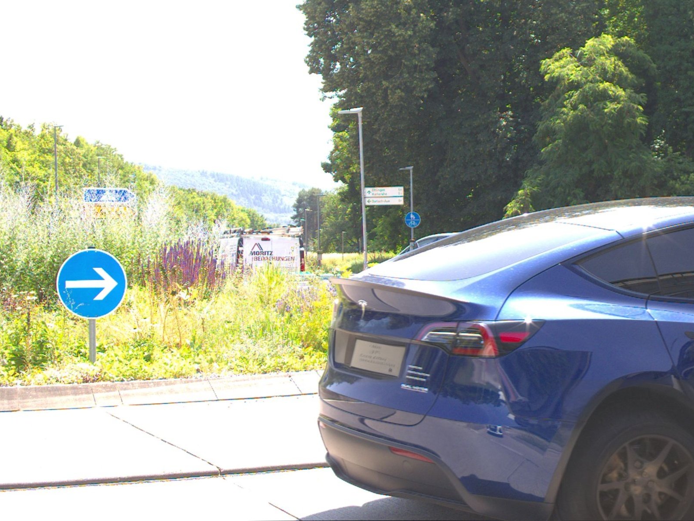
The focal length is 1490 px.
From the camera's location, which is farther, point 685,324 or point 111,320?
point 111,320

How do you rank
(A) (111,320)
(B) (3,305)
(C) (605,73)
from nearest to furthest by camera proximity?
(A) (111,320)
(B) (3,305)
(C) (605,73)

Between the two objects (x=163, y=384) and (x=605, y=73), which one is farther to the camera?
(x=605, y=73)

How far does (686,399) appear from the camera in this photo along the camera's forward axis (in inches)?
253

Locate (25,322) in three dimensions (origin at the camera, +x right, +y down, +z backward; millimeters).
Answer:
(-2676, 516, -12417)

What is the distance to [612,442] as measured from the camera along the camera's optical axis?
6342 mm

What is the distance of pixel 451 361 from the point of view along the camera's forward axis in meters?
5.97

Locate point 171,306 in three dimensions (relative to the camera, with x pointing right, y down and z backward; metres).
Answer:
(-1.77, 0.46, -15.00)

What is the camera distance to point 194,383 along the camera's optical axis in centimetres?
1195

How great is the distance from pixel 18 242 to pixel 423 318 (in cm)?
1060

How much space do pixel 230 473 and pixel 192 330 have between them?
5.37 meters

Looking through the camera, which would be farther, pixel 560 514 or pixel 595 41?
pixel 595 41

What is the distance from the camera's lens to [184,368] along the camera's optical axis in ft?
40.2

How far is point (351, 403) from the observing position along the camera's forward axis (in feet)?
21.1

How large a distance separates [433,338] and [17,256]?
1065 centimetres

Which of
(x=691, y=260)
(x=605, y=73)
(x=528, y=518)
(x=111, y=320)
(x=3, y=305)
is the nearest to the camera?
(x=528, y=518)

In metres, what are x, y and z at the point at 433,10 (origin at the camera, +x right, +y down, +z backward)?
(3.31, -9.48, -56.63)

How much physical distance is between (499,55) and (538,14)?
2281 millimetres

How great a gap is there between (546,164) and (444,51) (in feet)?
20.8

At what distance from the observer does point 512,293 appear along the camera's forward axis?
639 cm

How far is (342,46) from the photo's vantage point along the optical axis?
5991 centimetres

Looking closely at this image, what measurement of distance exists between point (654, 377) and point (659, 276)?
5.11ft

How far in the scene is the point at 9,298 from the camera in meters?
15.3
